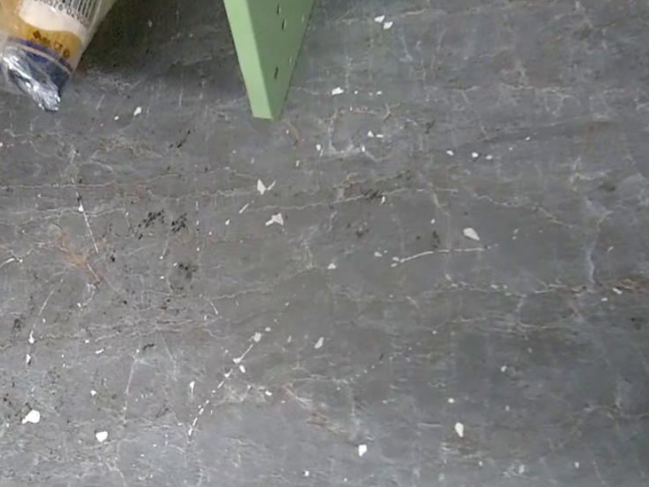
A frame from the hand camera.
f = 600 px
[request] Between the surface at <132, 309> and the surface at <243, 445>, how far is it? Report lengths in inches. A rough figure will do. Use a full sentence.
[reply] The Euclidean distance from the surface at <243, 445> to the surface at <132, 309> measures 4 inches.
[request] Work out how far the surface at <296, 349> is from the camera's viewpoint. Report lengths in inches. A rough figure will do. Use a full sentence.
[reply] Seen from the camera, the surface at <296, 349> lies at a depth of 14 inches.
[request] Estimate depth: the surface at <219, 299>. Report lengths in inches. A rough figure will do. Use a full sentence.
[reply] Along the camera's viewing axis, the surface at <219, 299> is 15 inches out.
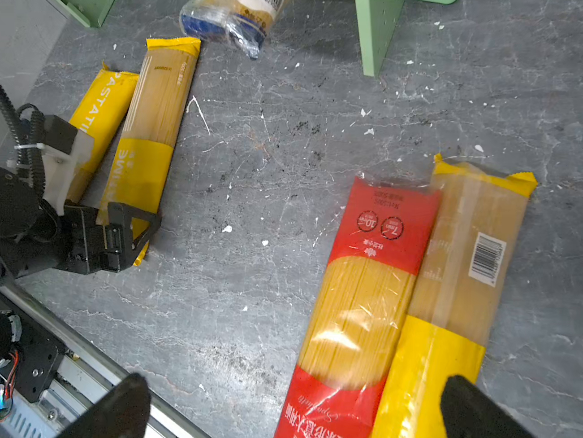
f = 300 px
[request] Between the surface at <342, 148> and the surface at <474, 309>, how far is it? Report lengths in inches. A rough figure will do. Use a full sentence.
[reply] The Euclidean distance from the surface at <474, 309> to the surface at <342, 148> measures 8 inches.
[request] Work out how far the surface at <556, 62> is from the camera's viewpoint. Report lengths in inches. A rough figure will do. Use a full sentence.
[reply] Seen from the camera, the surface at <556, 62> lies at a depth of 12 inches.
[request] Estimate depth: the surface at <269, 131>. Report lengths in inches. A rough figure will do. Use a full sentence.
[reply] Along the camera's viewing axis, the surface at <269, 131> is 15 inches out.
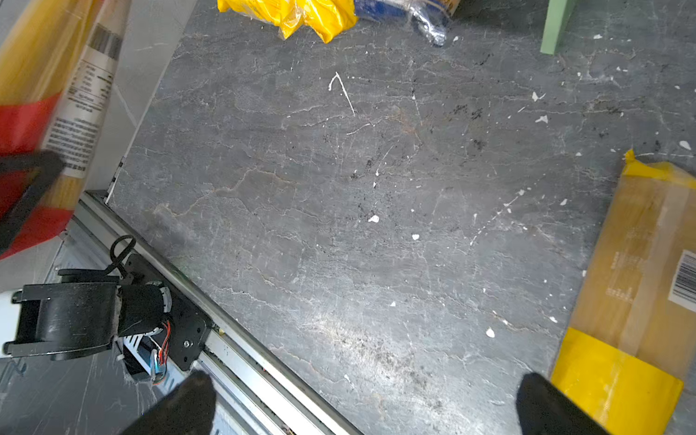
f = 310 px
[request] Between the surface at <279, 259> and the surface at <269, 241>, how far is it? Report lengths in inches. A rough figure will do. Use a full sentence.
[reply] The Euclidean distance from the surface at <269, 241> to the surface at <279, 259> measures 1 inch.
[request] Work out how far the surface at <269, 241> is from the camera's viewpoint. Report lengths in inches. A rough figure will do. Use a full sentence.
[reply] Seen from the camera, the surface at <269, 241> lies at a depth of 16 inches.
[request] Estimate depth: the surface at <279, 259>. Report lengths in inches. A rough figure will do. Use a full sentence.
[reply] Along the camera's viewing axis, the surface at <279, 259> is 16 inches out.
